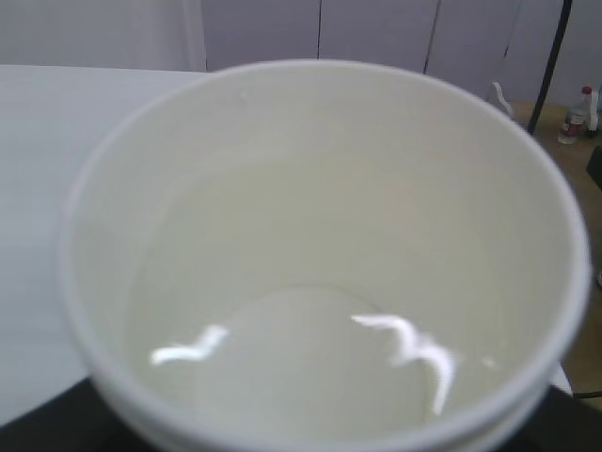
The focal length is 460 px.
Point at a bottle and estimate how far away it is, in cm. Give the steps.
Location: (578, 115)
Edge pixels: (562, 142), (591, 91)
Size in pixels = sqrt((591 - 562)^2 + (142 - 91)^2) = 59 px
Real size ≈ 18.9 cm
Distance = focal length * real size / size in pixels = 460 * 18.9 / 59 = 147.4 cm
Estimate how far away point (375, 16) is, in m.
1.276
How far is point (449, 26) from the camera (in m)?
1.299
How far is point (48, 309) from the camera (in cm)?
26.7
